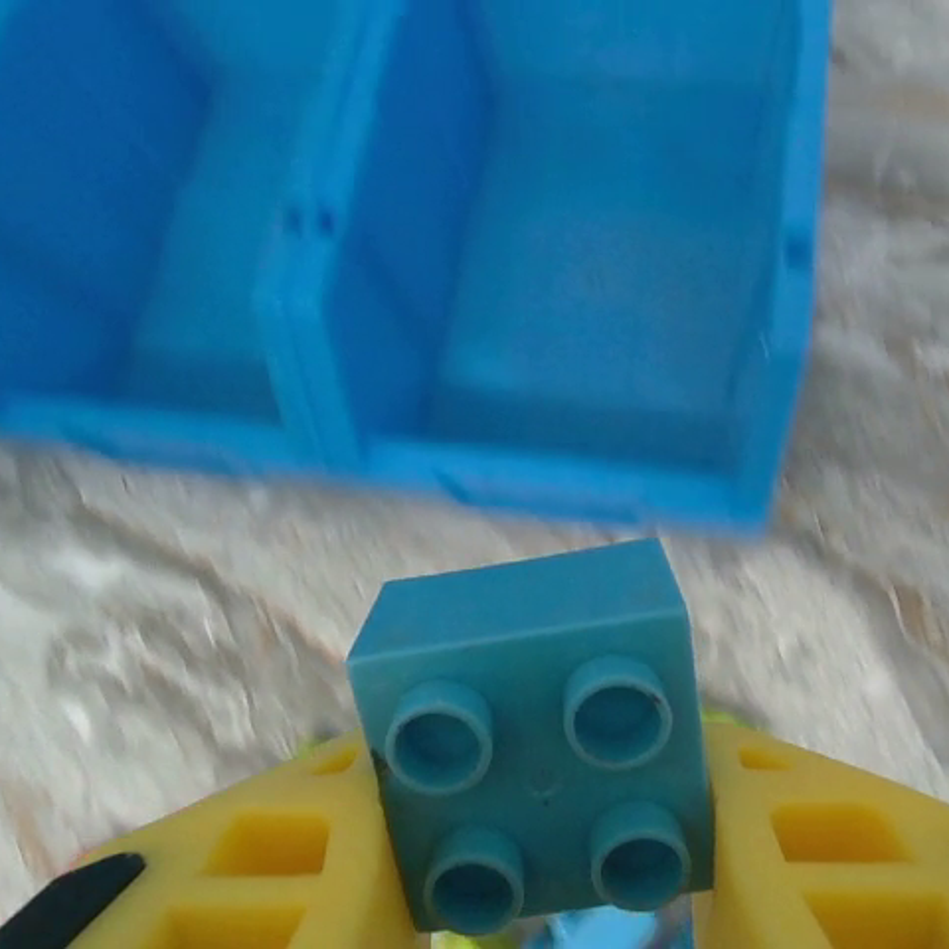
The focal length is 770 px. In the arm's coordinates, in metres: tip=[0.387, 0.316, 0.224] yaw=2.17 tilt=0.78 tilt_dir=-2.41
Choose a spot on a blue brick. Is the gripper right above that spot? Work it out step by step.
Blue brick: pixel (534, 742)
Where the gripper would land: (555, 767)
Offset right in the image ≈ 0.001 m
Offset up in the image ≈ 0.003 m
Image right, in the arm's axes = (cos(yaw), sin(yaw)) = (cos(2.17), sin(2.17)) = (-0.564, 0.826)
Image up, in the arm's axes = (-sin(yaw), cos(yaw)) = (-0.826, -0.564)
Move = offset right × image right + offset up × image up = 0.001 × (-0.564, 0.826) + 0.003 × (-0.826, -0.564) = (-0.003, -0.001) m
New position = tip + move = (0.387, 0.316) + (-0.003, -0.001) = (0.384, 0.315) m
Distance to move = √((-0.003)² + (-0.001)²) = 0.003 m
Lined up (within 0.02 m)? 0.003 < 0.02, so yes
